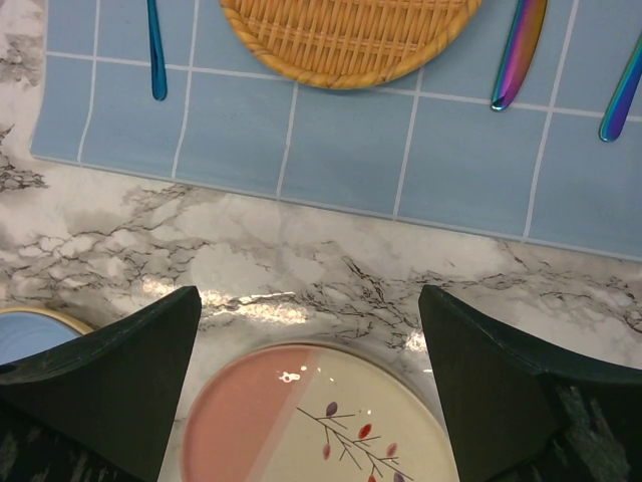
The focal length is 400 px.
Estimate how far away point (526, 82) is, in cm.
24.2
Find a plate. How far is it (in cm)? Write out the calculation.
Location: (293, 412)
Opposite edges: (190, 412), (429, 412)
Span in the image = 429 - 190 = 239 px
Physical span: about 17.7 cm
Depth = focal length * physical span / span in the image = 400 * 17.7 / 239 = 29.6 cm
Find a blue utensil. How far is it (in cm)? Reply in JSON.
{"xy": [158, 77], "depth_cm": 29.2}
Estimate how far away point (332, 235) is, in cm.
28.1
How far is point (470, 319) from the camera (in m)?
0.104
